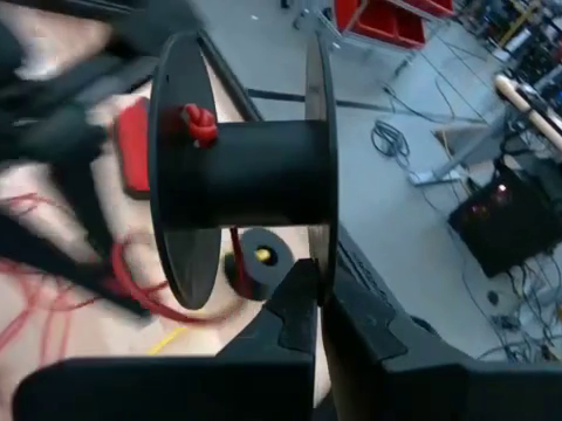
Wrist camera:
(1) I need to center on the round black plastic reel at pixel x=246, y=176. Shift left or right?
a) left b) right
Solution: a
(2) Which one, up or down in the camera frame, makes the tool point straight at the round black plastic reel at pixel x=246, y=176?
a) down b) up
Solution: b
